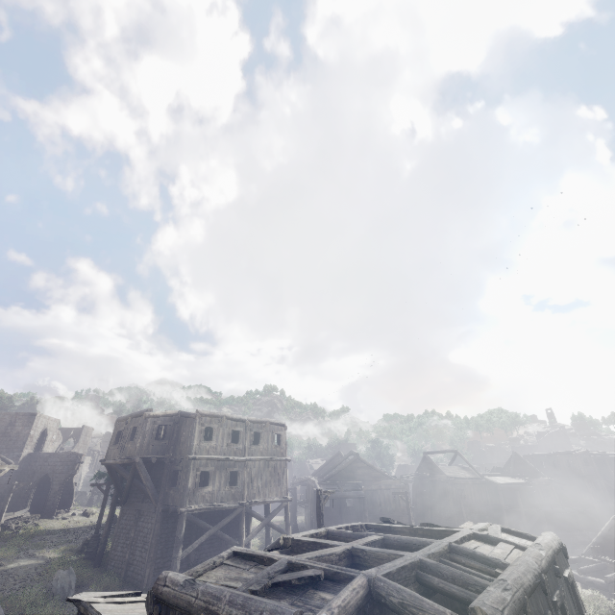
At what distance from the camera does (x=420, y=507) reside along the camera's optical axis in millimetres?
43500

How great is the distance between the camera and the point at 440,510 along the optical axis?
38.9 m

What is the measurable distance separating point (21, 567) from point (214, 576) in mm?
24837

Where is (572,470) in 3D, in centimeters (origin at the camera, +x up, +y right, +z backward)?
(-2223, 3613, -4197)

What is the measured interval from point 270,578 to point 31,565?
87.3ft

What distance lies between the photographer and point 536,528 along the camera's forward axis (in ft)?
123

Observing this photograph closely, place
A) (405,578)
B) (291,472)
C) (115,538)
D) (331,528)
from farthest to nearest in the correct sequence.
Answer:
(291,472), (115,538), (331,528), (405,578)

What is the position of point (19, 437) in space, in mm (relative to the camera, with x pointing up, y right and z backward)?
(-15786, -34893, -37281)

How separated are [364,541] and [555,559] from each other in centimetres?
569

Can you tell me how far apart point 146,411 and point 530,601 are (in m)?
21.3

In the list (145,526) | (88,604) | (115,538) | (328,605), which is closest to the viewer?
(328,605)

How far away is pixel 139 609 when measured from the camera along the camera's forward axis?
7.88 meters

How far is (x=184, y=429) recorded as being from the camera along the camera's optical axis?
21.4 m

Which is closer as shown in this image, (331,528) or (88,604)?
(88,604)

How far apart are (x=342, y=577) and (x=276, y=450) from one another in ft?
66.2

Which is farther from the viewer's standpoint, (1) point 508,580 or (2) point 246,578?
(2) point 246,578

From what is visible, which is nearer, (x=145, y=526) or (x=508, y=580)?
(x=508, y=580)

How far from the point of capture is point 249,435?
24.0 m

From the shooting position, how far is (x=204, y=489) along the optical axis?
1972cm

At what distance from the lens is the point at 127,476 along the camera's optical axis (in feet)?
68.9

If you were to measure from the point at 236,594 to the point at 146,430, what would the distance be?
17.4 m

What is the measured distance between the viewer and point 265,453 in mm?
24656

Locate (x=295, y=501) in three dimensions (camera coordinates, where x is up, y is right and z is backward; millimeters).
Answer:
(-22728, -1410, -36094)
